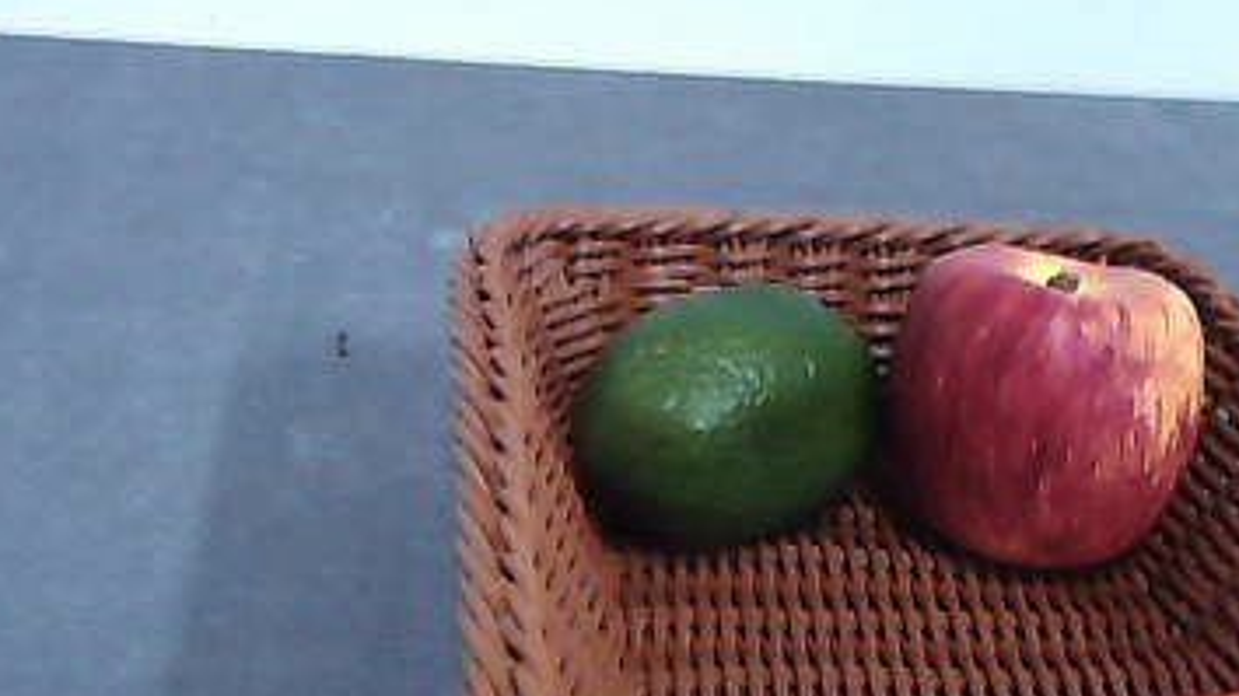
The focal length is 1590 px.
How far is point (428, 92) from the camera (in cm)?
68.2
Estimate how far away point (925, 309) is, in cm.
36.2
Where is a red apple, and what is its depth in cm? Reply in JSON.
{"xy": [1044, 389], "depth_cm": 34.1}
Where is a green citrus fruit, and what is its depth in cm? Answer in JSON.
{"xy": [726, 407], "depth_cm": 34.3}
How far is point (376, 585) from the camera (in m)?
0.369
